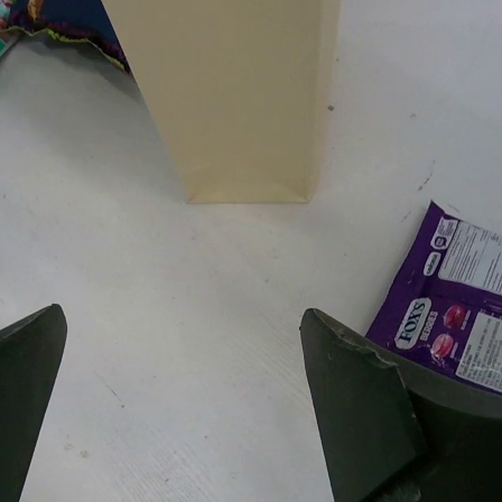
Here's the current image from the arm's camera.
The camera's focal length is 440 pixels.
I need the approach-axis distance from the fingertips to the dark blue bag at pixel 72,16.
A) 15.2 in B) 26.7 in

A) 15.2 in

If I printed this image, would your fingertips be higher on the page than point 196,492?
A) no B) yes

B) yes

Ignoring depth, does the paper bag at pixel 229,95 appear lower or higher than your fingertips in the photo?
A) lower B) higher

B) higher

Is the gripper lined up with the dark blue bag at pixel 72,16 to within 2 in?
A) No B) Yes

A) No

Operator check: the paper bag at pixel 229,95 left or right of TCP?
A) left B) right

B) right

